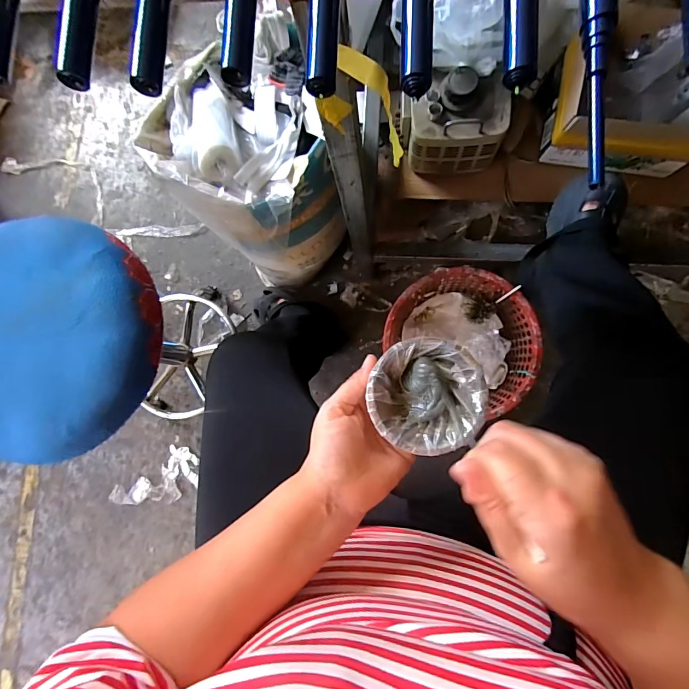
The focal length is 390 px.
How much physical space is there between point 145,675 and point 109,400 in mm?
325

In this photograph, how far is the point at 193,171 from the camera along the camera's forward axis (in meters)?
0.646

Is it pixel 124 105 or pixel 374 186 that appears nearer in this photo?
pixel 374 186

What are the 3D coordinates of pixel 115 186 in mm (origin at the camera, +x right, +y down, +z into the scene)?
(-641, -441, 1103)

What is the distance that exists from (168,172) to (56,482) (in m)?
0.886

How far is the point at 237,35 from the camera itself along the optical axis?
8.59 inches

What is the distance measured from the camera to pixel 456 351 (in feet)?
0.911

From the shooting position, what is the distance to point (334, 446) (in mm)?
286

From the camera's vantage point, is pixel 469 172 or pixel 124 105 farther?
pixel 124 105

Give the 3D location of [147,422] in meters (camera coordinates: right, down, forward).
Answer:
(-0.520, 0.205, 1.042)

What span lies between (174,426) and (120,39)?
1137 millimetres

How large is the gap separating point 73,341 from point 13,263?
4.83 inches

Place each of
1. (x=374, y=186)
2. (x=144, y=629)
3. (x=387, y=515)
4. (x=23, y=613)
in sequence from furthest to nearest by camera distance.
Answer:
1. (x=23, y=613)
2. (x=374, y=186)
3. (x=387, y=515)
4. (x=144, y=629)

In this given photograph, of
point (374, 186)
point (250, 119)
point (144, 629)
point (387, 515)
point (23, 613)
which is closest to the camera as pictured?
point (144, 629)

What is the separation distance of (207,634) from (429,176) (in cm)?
89.5

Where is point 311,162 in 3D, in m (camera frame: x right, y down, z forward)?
(-0.053, -0.297, 0.644)

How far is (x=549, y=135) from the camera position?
0.826 meters

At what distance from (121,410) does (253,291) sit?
0.579 metres

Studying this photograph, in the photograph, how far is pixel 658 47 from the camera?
713 mm

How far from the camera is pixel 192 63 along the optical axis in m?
0.698

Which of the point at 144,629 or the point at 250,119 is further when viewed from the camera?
the point at 250,119

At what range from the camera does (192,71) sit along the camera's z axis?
27.46 inches

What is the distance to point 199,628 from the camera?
0.872ft
